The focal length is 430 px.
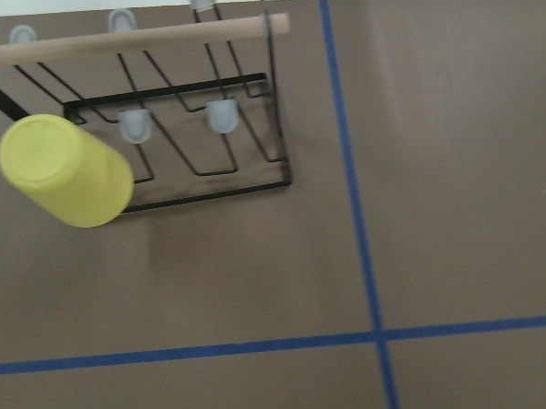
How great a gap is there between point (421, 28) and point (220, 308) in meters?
0.392

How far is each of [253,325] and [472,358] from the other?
210mm

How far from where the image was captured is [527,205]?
1.444 ft

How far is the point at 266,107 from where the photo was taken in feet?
1.567

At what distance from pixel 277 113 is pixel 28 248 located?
11.69 inches

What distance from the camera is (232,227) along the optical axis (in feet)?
1.448

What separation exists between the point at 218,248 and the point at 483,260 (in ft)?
0.877

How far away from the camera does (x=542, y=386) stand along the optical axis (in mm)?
392

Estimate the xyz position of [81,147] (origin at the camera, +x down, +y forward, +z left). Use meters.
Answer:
(-0.040, 0.302, 0.134)

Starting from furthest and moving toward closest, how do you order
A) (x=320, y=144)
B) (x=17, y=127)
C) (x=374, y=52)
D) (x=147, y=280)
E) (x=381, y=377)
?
(x=374, y=52) → (x=320, y=144) → (x=147, y=280) → (x=381, y=377) → (x=17, y=127)

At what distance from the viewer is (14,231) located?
0.447m

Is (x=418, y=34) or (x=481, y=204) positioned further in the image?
(x=418, y=34)

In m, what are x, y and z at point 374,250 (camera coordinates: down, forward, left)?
(0.046, 0.432, -0.103)

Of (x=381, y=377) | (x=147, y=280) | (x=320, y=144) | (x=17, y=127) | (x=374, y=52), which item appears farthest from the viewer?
(x=374, y=52)

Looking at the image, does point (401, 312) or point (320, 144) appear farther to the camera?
point (320, 144)

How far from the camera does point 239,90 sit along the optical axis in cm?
48.4

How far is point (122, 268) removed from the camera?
0.433 metres

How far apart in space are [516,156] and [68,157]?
432mm

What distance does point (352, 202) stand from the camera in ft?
1.463

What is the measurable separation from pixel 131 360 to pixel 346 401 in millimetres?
207

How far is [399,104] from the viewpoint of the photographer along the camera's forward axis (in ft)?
1.559

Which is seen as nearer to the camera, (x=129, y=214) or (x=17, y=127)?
(x=17, y=127)

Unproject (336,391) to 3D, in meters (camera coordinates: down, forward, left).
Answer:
(0.175, 0.397, -0.059)
